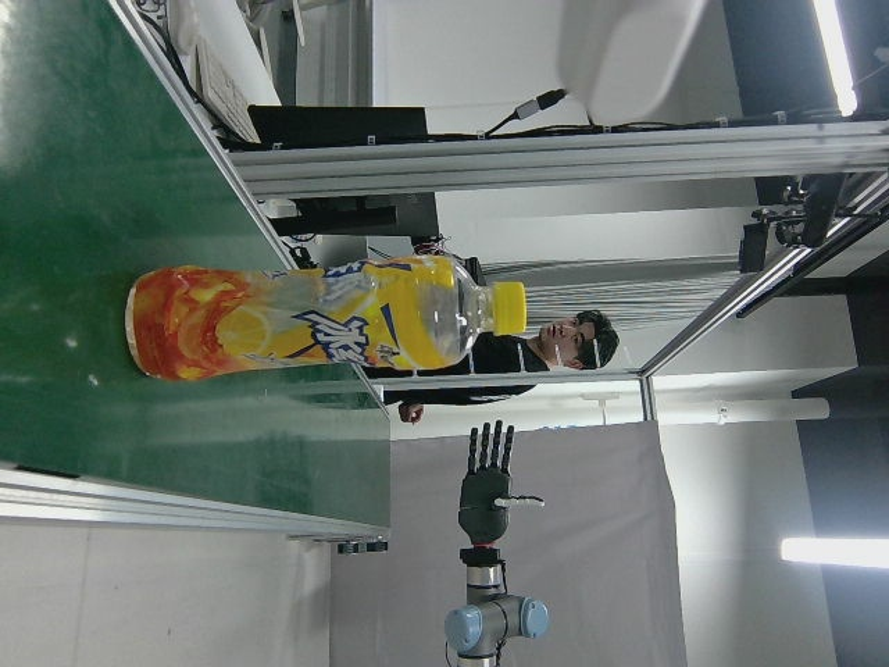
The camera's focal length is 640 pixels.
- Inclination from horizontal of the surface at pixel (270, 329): 90 degrees
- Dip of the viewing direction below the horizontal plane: 1 degree
